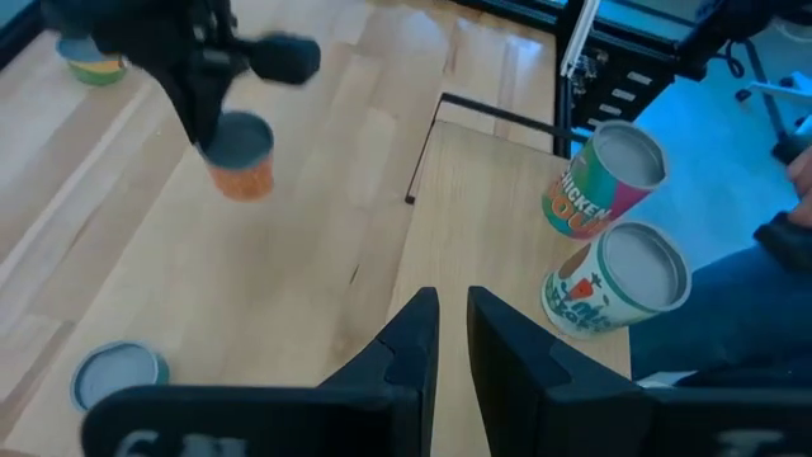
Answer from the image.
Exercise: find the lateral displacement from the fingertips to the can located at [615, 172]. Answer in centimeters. Best guess: 14.5 centimeters right.
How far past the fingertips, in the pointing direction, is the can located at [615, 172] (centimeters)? Something like 20.9 centimeters.
